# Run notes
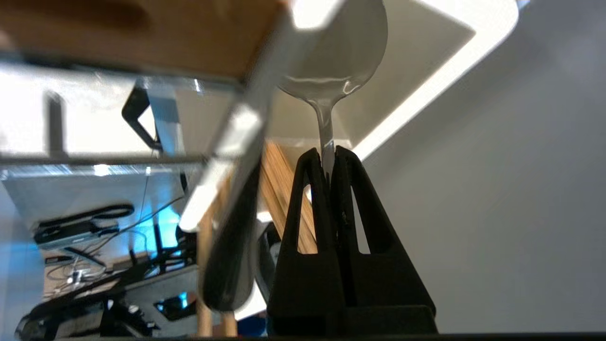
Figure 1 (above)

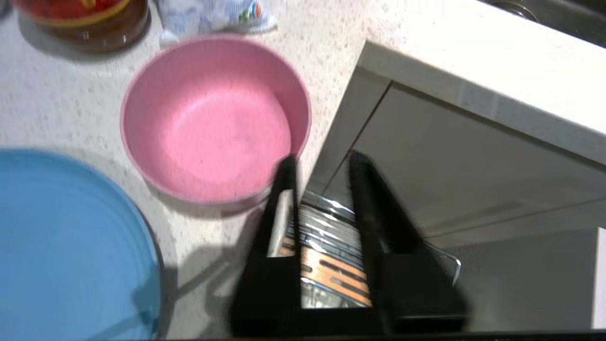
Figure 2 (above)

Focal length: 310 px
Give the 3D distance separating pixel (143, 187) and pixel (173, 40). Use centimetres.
13.2
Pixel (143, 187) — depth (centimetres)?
23.4
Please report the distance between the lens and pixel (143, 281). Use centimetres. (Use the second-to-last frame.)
36.4
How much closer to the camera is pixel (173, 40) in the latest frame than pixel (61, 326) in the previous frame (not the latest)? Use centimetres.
9.1
